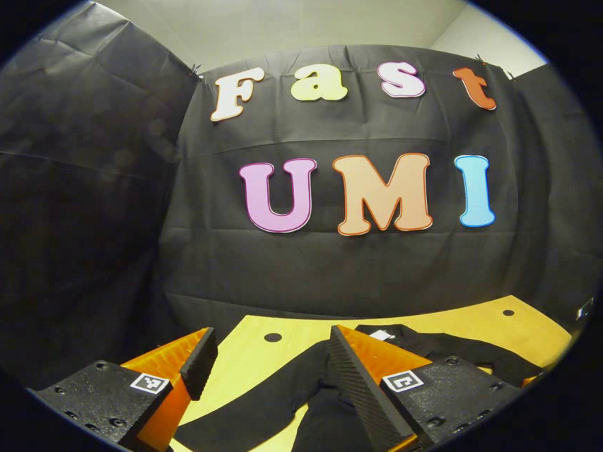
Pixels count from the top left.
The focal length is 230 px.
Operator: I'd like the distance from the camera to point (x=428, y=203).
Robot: about 68.7 cm
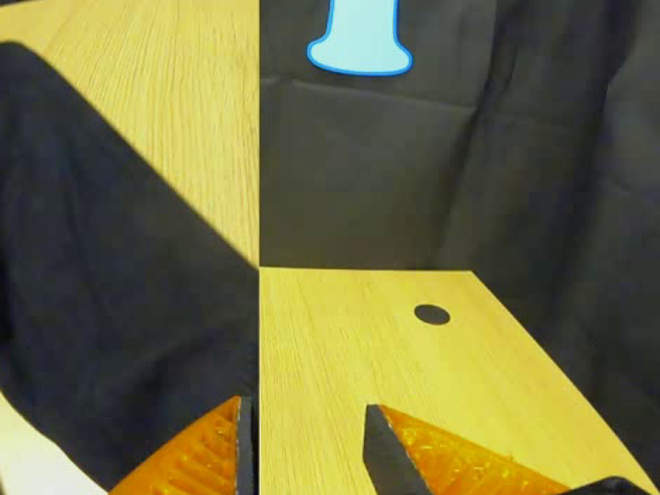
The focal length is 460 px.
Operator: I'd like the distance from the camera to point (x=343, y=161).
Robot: about 76.1 cm
